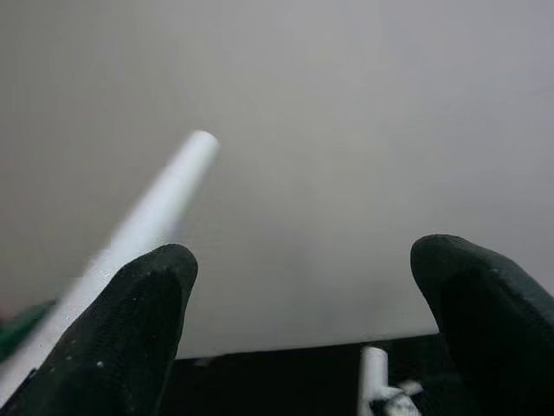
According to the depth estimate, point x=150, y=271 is eight centimetres from the camera.
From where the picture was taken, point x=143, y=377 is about seven centimetres away.
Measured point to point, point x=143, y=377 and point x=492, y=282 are seven centimetres apart.
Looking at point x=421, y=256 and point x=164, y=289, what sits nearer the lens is point x=164, y=289.
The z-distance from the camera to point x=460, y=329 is eight centimetres.
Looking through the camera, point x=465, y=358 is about eight centimetres away.
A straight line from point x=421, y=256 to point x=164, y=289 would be seven centimetres long.
